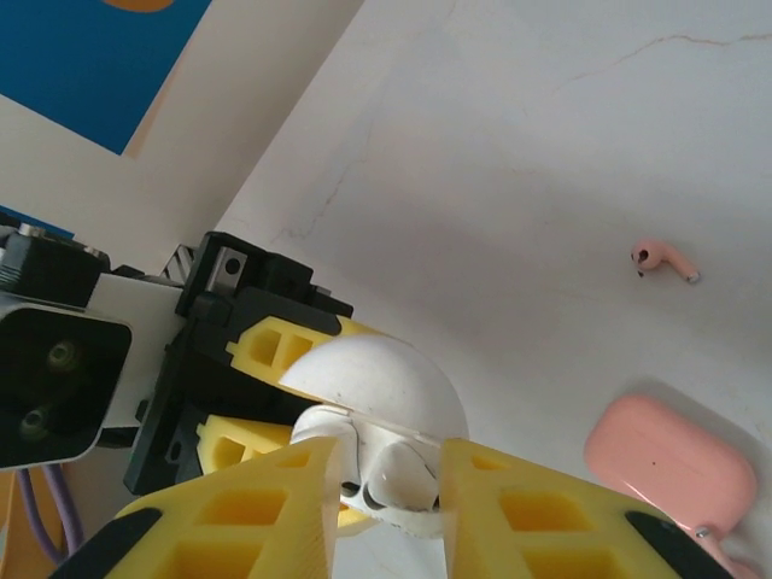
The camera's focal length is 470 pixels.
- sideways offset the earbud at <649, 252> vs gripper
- right by 12.5 centimeters
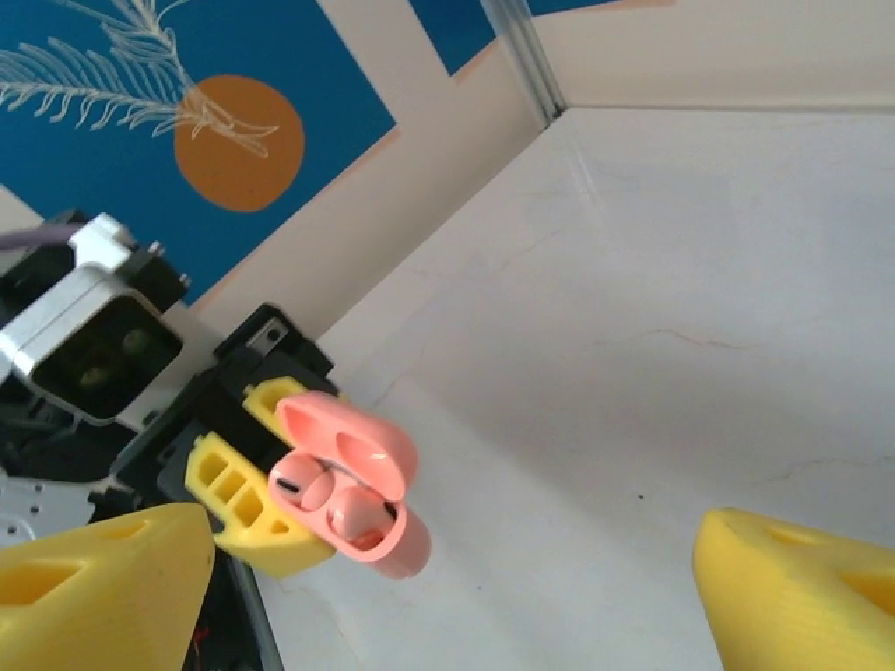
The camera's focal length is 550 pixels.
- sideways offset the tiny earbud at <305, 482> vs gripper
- left by 4.6 centimeters
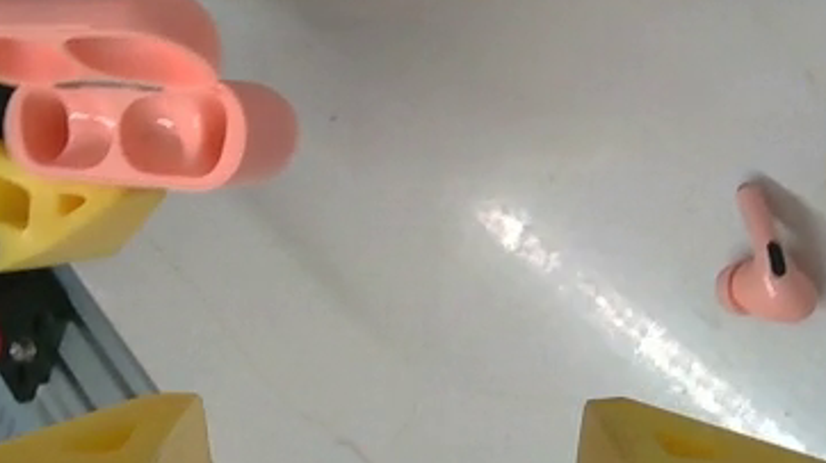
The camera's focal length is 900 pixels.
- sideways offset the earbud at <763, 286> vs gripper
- right by 8.4 centimeters
